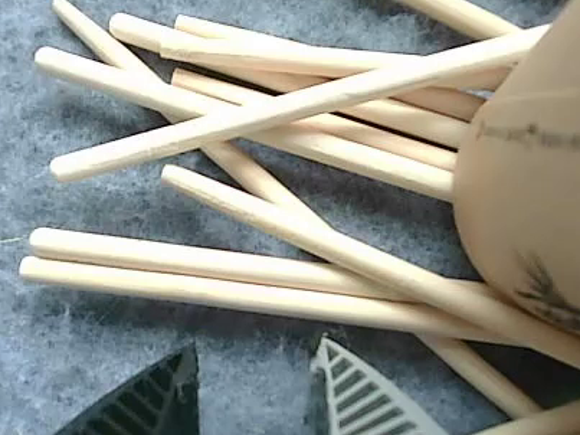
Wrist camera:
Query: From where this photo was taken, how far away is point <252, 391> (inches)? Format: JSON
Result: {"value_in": 5.1}
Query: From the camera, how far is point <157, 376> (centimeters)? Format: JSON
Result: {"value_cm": 11.5}
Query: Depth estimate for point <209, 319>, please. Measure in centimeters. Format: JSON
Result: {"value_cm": 13.2}
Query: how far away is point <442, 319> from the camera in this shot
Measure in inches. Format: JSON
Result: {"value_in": 4.9}
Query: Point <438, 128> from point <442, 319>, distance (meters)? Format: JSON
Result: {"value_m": 0.038}
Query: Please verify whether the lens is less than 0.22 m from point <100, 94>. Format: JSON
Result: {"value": true}
